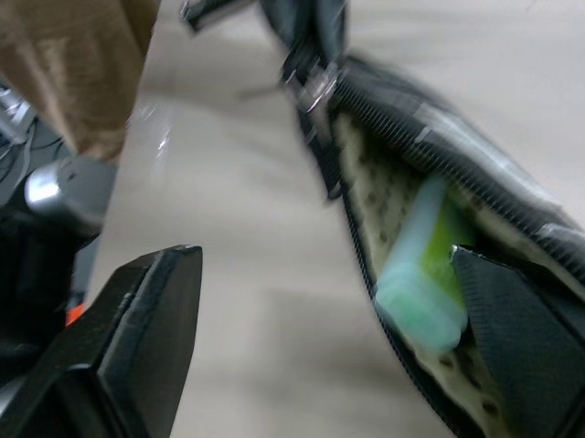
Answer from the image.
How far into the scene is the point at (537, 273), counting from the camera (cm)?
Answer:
Looking through the camera, the point at (537, 273) is about 7.2 cm away.
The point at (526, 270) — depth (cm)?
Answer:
The point at (526, 270) is at a depth of 7.4 cm.
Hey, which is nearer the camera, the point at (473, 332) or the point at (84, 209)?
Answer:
Looking at the point at (473, 332) and the point at (84, 209), the camera sits closer to the point at (473, 332).
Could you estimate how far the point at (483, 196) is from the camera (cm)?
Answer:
The estimated depth of the point at (483, 196) from the camera is 9.1 cm.
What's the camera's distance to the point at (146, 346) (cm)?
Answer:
The depth of the point at (146, 346) is 6.0 cm.
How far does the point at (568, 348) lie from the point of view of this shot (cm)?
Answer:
In this image, the depth of the point at (568, 348) is roughly 6.1 cm.
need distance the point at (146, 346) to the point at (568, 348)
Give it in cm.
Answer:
The point at (146, 346) and the point at (568, 348) are 7.1 cm apart.
